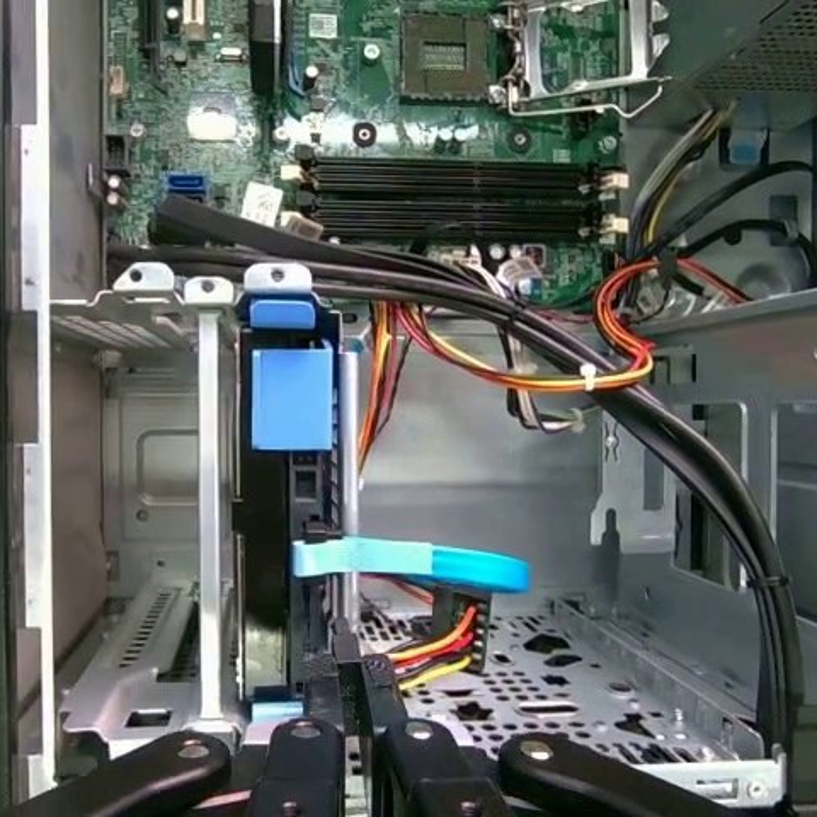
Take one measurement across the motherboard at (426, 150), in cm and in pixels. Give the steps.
Real span: about 24.1 cm
Edge pixels: (105, 146), (616, 153)
Span in pixels = sqrt((616 - 105)^2 + (153 - 146)^2) = 511 px
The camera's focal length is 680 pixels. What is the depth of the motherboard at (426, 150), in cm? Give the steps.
Distance from the camera = focal length * real span / span in pixels = 680 * 24.1 / 511 = 32.1 cm
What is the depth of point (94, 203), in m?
0.293
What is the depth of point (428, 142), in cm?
31.7
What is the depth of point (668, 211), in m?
0.327
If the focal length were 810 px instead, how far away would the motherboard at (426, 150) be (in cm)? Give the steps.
Distance from the camera = focal length * real span / span in pixels = 810 * 24.1 / 511 = 38.2 cm
